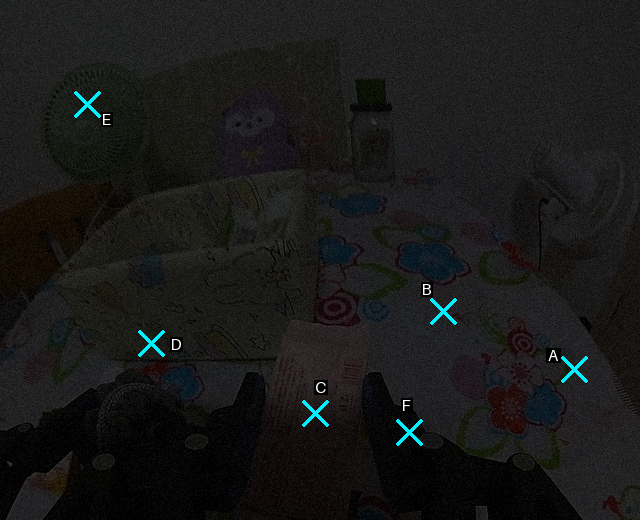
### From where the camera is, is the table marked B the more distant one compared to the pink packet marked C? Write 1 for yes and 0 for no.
1

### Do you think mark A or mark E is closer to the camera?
Mark A

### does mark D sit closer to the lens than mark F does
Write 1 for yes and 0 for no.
0

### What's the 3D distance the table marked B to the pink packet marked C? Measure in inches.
7.1 inches

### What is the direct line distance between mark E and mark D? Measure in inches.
15.9 inches

